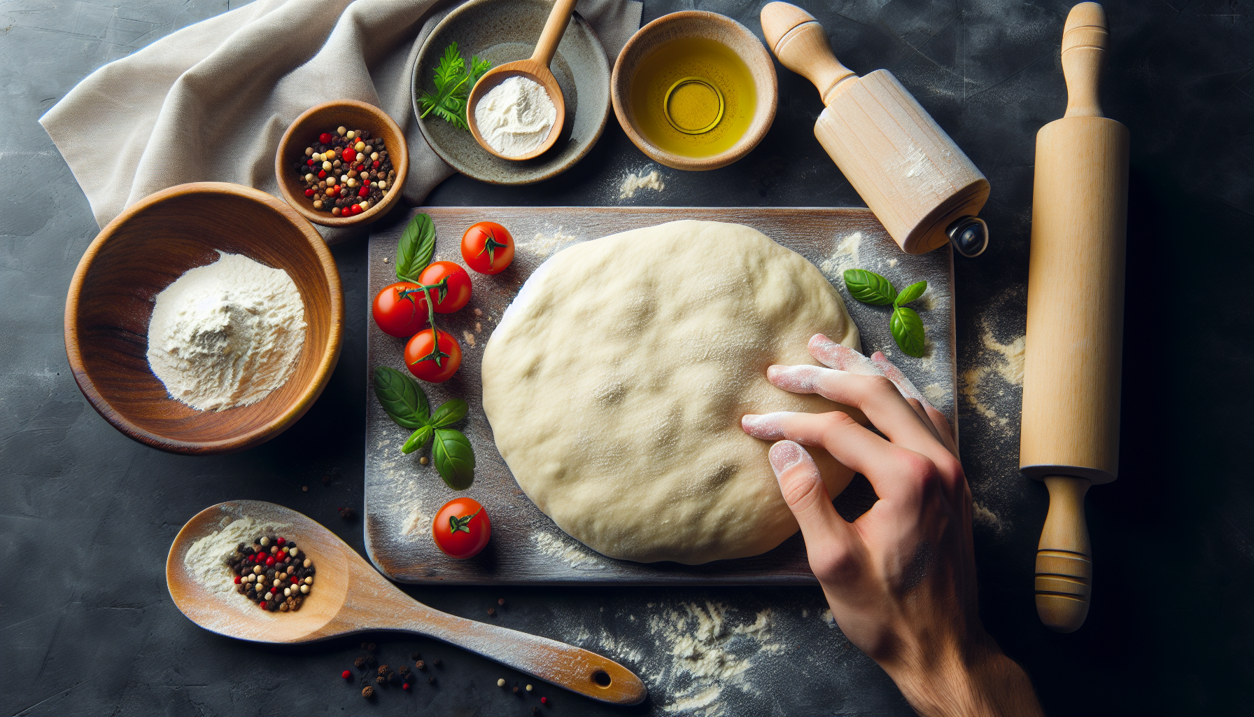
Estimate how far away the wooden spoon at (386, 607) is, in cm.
61.9
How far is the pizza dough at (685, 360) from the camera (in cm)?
59.4
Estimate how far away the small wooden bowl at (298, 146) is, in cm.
62.7
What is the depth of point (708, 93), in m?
0.638
